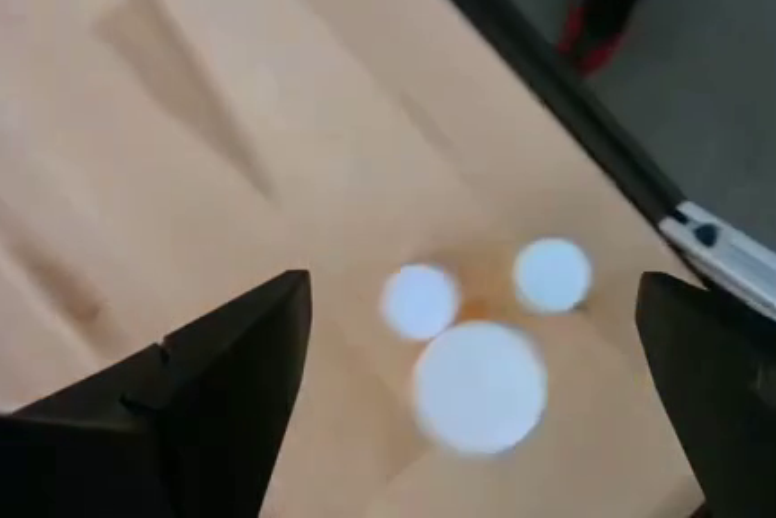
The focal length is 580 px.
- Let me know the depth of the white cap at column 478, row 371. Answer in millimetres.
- Roughly 207 millimetres from the viewpoint.
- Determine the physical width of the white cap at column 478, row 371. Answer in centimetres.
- Around 4.7 centimetres across.
